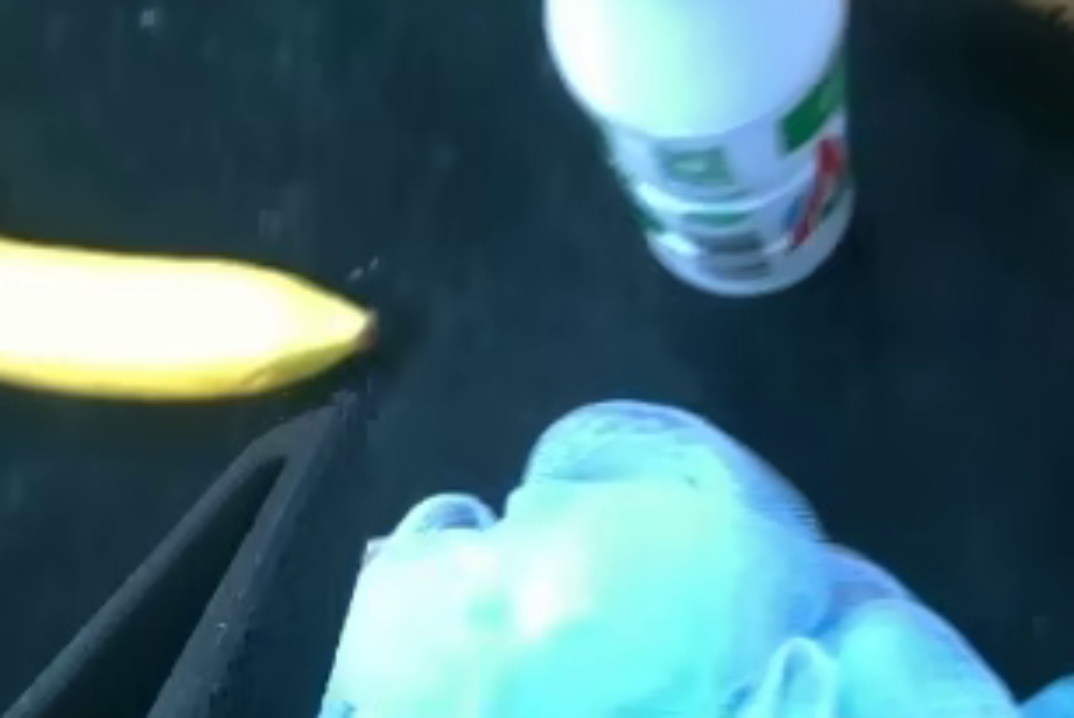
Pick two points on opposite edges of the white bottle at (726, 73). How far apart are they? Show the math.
Real span: about 4.7 cm
Edge pixels: (564, 79), (840, 70)
Apparent span = sqrt((840 - 564)^2 + (79 - 70)^2) = 276 px
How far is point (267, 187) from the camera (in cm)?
30.7
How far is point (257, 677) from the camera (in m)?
0.108
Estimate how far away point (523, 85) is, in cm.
29.9
